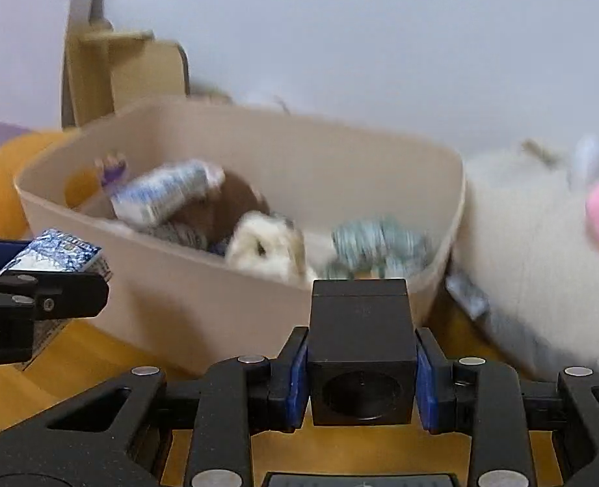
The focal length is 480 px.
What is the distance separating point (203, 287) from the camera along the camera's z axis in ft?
0.788

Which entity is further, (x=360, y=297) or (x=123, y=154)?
(x=123, y=154)

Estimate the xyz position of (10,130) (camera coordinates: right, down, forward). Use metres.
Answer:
(-0.502, -0.185, 0.714)

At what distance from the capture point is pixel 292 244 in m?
0.342

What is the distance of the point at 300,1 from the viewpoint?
512 millimetres

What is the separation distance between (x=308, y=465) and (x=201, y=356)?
9.1 centimetres

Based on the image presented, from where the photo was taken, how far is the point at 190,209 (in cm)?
37.0

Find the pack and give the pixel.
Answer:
(56, 258)

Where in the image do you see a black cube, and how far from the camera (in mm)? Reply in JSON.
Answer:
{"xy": [361, 351], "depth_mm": 120}

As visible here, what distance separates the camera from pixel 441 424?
0.094 metres

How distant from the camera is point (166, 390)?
0.298ft

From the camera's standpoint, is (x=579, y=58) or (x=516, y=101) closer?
(x=579, y=58)

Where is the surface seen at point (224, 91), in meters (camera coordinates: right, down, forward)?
(-0.104, -0.200, 0.620)

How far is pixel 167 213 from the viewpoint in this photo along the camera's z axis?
0.344m

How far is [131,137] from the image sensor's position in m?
0.416

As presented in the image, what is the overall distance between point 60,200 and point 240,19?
336 millimetres

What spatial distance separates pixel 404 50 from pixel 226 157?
227 millimetres

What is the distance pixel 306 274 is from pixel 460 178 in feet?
0.424
